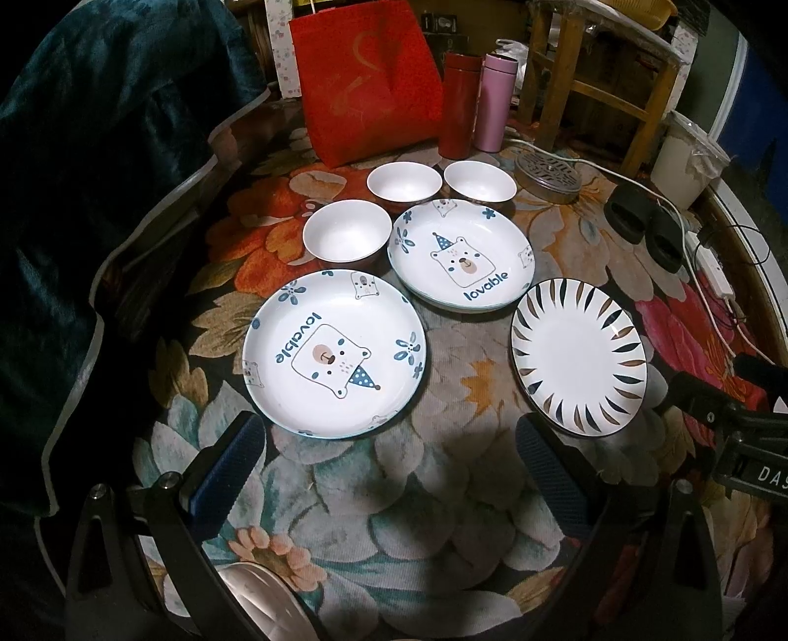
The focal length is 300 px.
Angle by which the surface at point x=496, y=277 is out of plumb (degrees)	89
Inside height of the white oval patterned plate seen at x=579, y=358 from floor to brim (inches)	1.0
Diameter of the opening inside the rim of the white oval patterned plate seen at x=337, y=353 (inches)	6.9
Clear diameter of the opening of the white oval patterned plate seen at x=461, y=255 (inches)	7.0
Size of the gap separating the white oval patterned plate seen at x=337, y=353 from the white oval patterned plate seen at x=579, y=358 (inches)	3.9
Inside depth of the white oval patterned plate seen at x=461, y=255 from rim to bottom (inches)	1.1
